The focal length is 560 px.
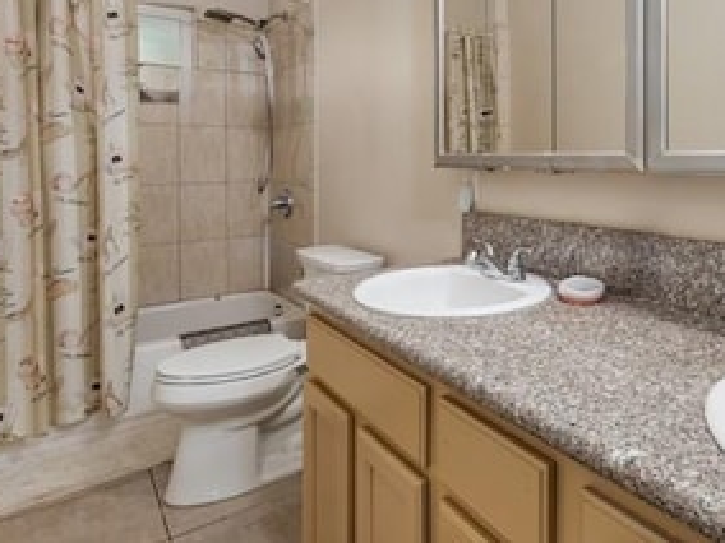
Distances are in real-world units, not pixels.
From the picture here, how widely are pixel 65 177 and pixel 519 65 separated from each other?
1728 mm

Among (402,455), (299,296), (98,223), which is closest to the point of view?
(402,455)

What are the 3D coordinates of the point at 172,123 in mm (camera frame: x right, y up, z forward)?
(-937, 801, 3062)

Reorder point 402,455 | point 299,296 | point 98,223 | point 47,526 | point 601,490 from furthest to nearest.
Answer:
1. point 98,223
2. point 47,526
3. point 299,296
4. point 402,455
5. point 601,490

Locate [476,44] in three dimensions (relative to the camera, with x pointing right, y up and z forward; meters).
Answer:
(0.34, 0.65, 1.50)

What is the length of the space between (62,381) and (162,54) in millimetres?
1648

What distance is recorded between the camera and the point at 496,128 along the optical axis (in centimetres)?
146

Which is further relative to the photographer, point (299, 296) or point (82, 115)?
point (82, 115)

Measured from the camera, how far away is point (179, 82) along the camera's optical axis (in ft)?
9.98

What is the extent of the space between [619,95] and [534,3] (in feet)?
1.27

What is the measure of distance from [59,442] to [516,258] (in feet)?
6.36

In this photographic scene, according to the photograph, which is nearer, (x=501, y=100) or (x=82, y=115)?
(x=501, y=100)

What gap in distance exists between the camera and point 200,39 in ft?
9.98

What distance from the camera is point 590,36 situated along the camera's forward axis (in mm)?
1151

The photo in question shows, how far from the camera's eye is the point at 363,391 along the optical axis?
116cm

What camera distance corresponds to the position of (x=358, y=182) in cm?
230

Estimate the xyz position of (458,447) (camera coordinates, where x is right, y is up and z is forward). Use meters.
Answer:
(0.16, -0.26, 0.88)

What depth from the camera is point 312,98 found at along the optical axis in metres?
2.65

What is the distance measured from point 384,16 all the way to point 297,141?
1.00 meters

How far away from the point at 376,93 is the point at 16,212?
1329 millimetres

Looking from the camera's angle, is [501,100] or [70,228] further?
[70,228]

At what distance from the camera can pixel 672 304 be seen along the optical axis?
3.43 ft

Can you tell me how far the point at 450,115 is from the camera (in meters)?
1.60
